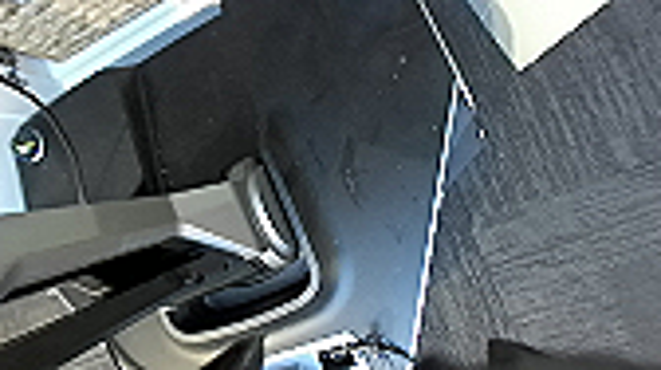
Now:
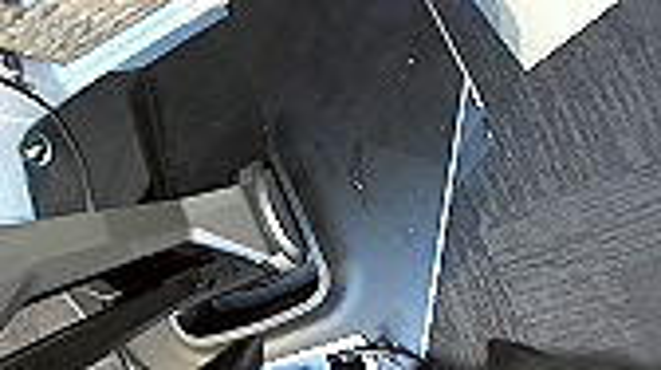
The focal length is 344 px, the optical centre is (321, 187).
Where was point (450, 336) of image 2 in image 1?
[442, 336]
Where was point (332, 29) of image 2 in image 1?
[325, 27]
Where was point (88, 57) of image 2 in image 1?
[84, 53]
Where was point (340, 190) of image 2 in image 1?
[332, 189]
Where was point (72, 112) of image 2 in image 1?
[65, 108]
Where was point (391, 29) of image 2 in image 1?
[384, 28]
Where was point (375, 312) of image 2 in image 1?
[366, 309]
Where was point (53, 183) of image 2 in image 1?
[45, 179]
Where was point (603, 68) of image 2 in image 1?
[595, 70]
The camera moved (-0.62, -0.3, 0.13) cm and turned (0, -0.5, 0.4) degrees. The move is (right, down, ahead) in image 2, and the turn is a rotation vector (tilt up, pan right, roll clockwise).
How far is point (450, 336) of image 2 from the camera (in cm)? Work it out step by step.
Same point in image 1: (442, 336)
Lens distortion: small
Without the rotation = (442, 336) rotated by (0, 0.5, -0.4) degrees = (446, 336)
Parallax in x = 446 - 450 = -4 px, too small to triangulate
Estimated depth ≈ 72.8 cm
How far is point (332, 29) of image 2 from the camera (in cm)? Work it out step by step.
Same point in image 1: (325, 27)
Lens distortion: small
Without the rotation = (325, 27) rotated by (0, 0.5, -0.4) degrees = (327, 27)
Parallax in x = 327 - 332 = -5 px, too small to triangulate
Estimated depth ≈ 42.4 cm
